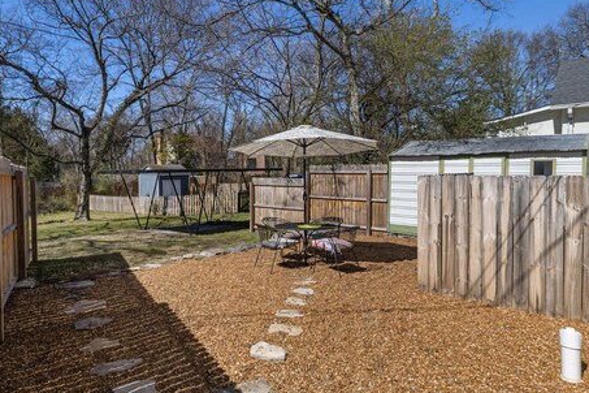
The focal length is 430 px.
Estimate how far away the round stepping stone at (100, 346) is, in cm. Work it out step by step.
Edges: (81, 349), (118, 340)
Physical span ≈ 33.2 cm
Apparent span = √((118 − 81)² + (349 − 340)²) = 38 px
Distance = focal length × physical span / apparent span = 430 × 33.2 / 38 = 375.7 cm
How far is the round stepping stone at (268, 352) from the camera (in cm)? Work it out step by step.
Edges: (250, 348), (286, 356)
Physical span ≈ 30.2 cm
Apparent span = √((286 − 250)² + (356 − 348)²) = 37 px
Distance = focal length × physical span / apparent span = 430 × 30.2 / 37 = 351.0 cm
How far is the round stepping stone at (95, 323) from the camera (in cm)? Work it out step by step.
Edges: (74, 326), (111, 319)
Physical span ≈ 38.0 cm
Apparent span = √((111 − 74)² + (326 − 319)²) = 38 px
Distance = focal length × physical span / apparent span = 430 × 38.0 / 38 = 430.0 cm
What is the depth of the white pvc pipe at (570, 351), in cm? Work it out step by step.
Edges: (569, 326), (572, 383)
Physical span ≈ 38.6 cm
Apparent span = √((572 − 569)² + (383 − 326)²) = 57 px
Distance = focal length × physical span / apparent span = 430 × 38.6 / 57 = 291.2 cm
